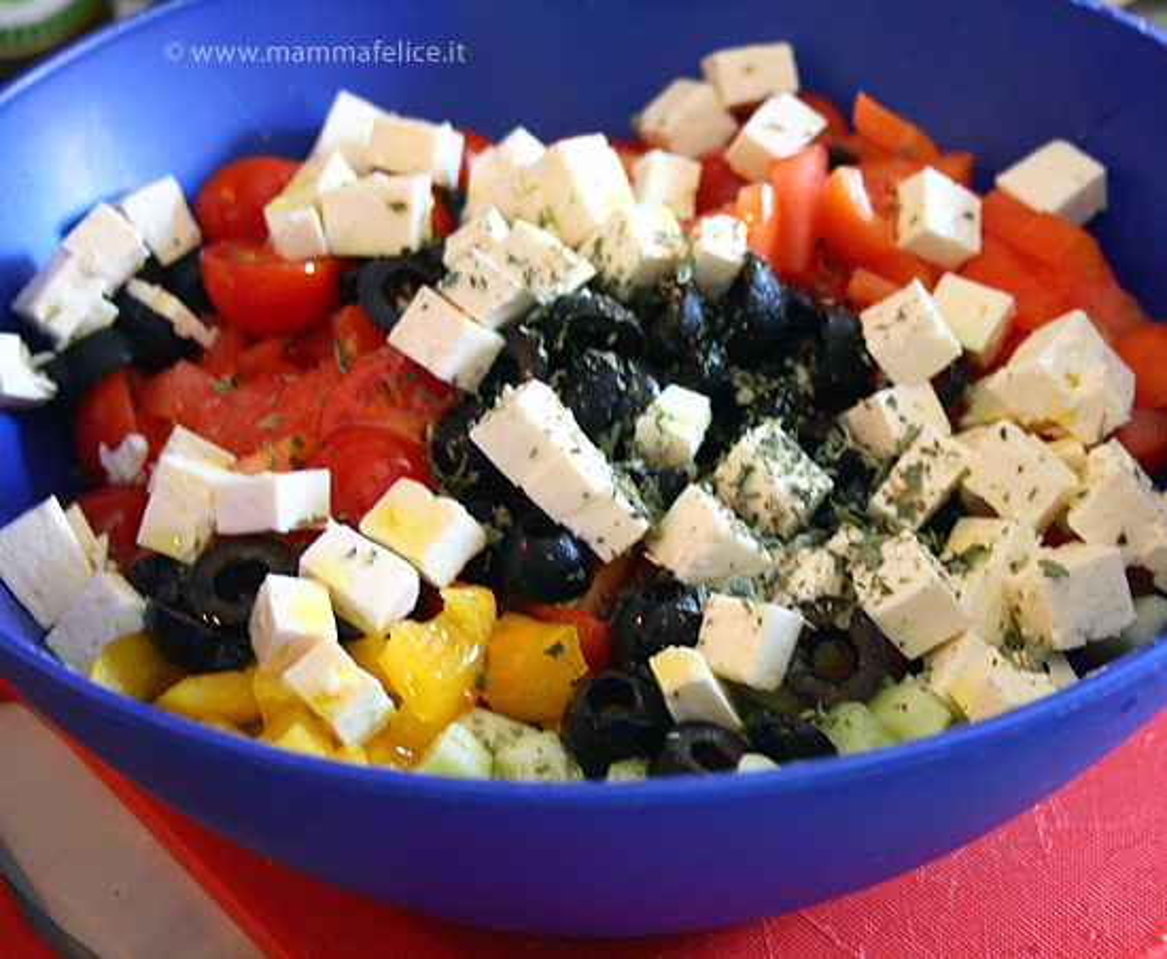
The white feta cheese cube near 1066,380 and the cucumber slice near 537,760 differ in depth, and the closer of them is the cucumber slice.
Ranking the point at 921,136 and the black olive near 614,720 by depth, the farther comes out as the point at 921,136.
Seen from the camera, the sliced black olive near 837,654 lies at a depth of 224 mm.
